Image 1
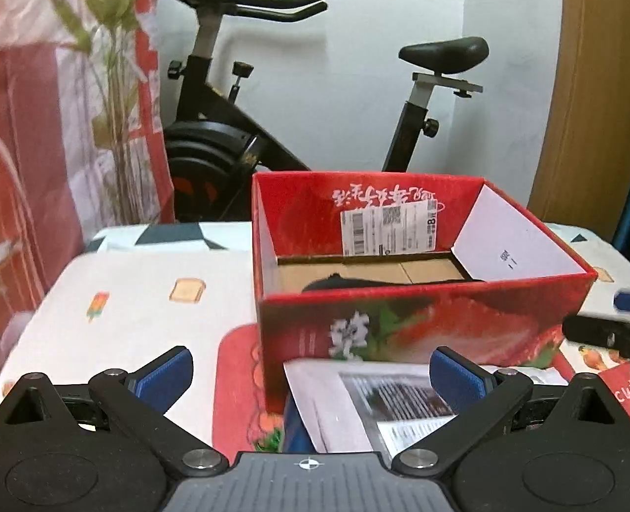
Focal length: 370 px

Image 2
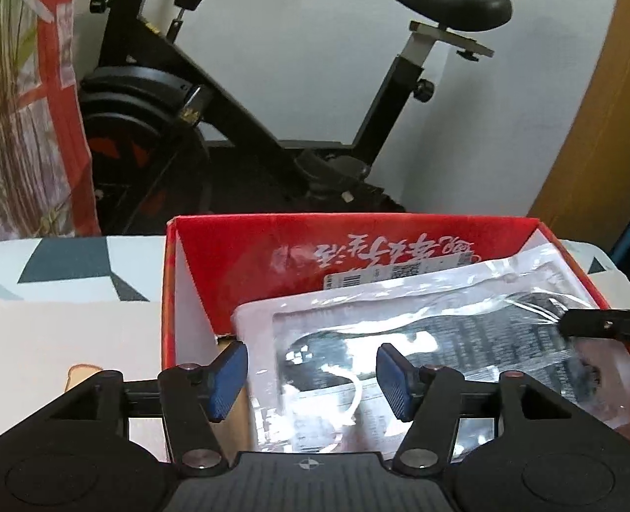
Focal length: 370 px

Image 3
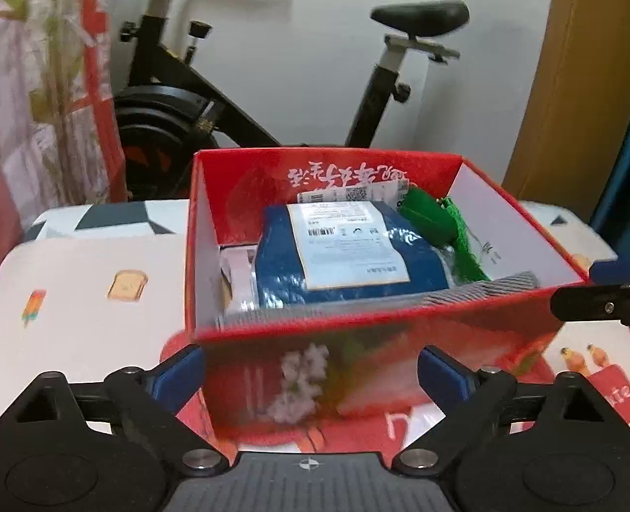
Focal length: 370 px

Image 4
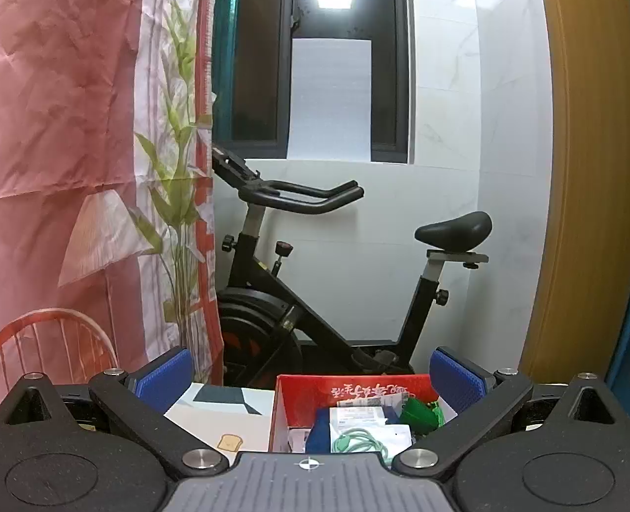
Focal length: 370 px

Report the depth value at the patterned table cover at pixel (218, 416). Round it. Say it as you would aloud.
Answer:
sixty-six centimetres
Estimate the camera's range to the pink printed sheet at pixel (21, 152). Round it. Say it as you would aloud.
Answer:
thirty-one centimetres
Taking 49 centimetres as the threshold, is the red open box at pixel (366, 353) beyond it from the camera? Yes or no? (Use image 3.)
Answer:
no
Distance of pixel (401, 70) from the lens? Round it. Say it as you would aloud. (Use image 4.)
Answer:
one hundred thirty-four centimetres
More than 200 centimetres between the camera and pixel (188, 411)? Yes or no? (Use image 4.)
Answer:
no
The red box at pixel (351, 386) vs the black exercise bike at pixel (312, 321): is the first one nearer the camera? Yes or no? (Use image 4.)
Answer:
yes
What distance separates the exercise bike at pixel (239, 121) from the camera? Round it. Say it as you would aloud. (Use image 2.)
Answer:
seventy-two centimetres
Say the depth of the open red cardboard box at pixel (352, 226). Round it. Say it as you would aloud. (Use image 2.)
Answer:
twenty-four centimetres
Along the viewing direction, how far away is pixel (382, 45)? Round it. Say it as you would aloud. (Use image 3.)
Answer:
one hundred two centimetres
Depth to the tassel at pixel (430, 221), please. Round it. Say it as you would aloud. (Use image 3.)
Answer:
thirty-nine centimetres
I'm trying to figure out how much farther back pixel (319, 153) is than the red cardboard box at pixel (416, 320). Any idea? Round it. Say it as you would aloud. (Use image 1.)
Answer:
ninety-eight centimetres
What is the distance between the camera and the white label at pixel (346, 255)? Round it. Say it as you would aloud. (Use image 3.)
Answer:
thirty-two centimetres
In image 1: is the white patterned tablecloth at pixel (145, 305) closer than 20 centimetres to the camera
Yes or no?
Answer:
no
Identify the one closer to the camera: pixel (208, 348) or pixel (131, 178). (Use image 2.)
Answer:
pixel (208, 348)
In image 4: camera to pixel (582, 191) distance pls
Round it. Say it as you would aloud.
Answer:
sixty-nine centimetres
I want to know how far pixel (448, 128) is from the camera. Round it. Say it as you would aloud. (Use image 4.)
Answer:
one hundred twenty-six centimetres
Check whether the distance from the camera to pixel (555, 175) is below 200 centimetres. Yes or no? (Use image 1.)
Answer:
yes
